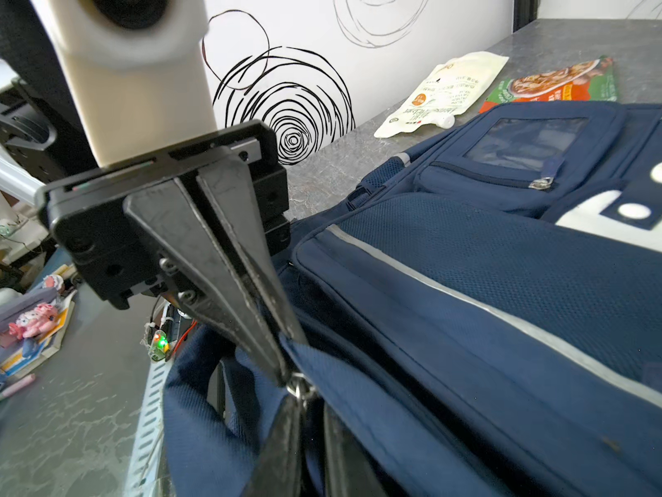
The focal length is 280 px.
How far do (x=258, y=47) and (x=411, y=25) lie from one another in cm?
31.1

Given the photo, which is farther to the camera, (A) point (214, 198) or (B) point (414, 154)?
(B) point (414, 154)

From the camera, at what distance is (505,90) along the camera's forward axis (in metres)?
0.451

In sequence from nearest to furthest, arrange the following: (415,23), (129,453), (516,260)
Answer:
(516,260)
(129,453)
(415,23)

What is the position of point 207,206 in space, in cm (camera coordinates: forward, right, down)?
(10.7, -4.9, -1.5)

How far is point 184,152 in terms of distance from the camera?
116 mm

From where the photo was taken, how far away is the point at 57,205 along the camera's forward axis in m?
0.090

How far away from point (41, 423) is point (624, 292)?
2.087 ft

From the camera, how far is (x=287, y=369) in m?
0.090

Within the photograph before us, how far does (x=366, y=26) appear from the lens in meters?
0.546

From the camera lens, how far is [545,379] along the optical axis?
0.109m

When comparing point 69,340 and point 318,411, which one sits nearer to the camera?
point 318,411

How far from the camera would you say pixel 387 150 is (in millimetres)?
480

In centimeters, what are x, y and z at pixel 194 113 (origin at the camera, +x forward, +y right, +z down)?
(11.5, -5.9, -5.5)

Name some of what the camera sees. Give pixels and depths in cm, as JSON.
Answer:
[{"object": "bag", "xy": [502, 280], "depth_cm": 15.4}]

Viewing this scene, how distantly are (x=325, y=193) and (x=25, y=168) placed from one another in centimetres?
35.5

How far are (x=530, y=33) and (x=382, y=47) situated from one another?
270 mm

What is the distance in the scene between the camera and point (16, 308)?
1.614 ft
